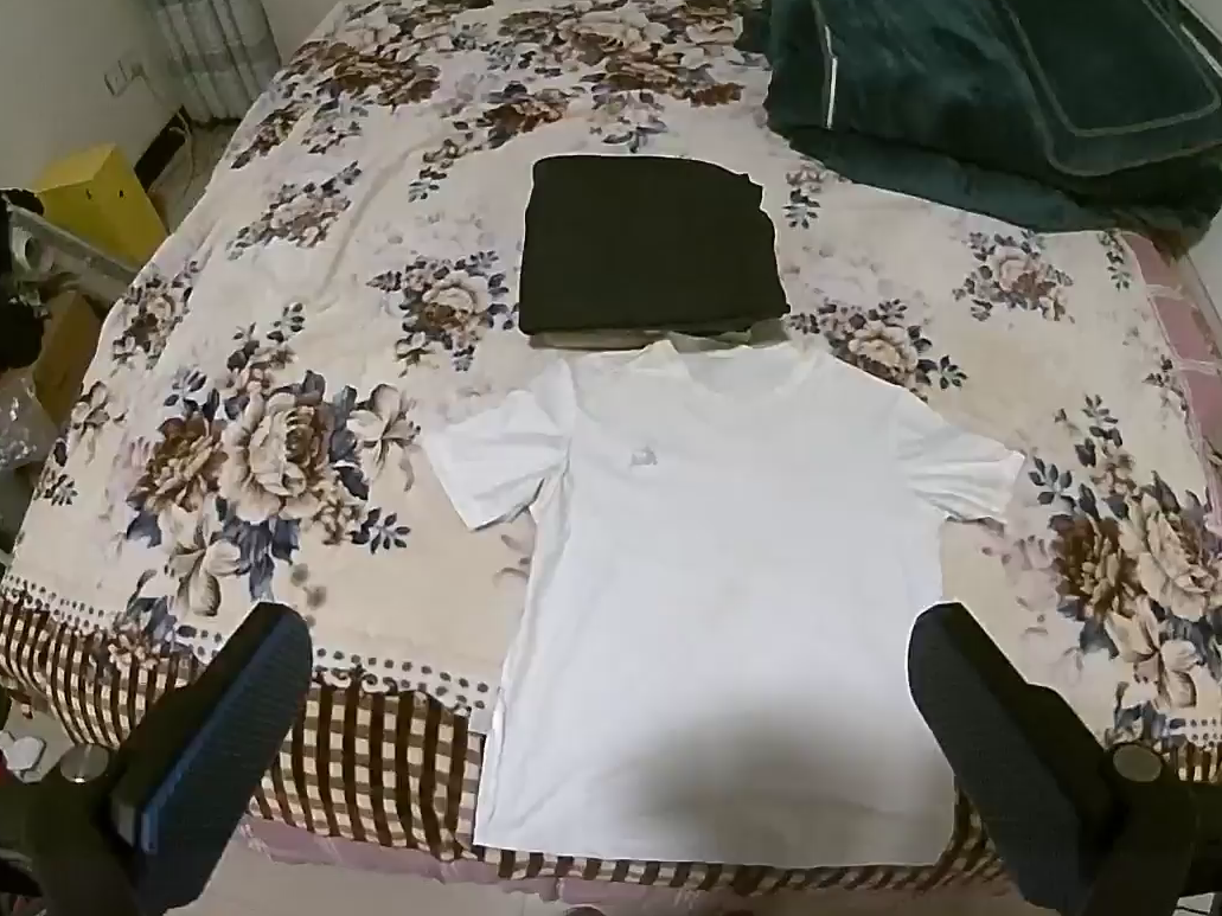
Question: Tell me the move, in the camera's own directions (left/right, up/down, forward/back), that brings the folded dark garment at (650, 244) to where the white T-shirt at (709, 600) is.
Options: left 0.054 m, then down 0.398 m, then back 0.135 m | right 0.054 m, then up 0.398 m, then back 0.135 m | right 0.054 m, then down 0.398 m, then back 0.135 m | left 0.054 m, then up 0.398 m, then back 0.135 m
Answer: right 0.054 m, then down 0.398 m, then back 0.135 m

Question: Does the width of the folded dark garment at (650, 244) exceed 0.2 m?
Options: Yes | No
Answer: Yes

